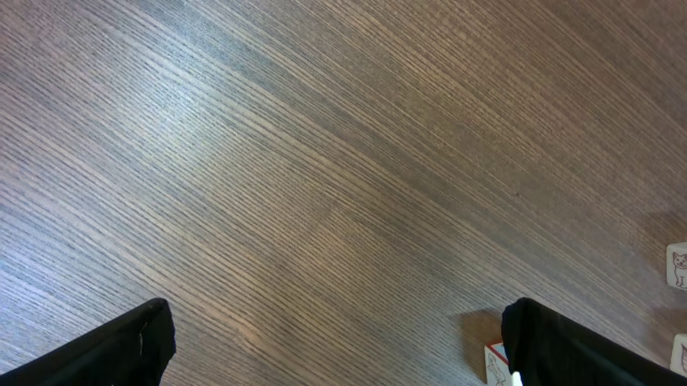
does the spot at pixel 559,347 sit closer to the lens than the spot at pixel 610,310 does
yes
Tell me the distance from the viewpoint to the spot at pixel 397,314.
0.215 m
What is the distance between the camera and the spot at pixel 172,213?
0.192 m
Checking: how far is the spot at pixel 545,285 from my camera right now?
0.229 m
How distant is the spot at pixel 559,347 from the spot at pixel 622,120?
0.223 m
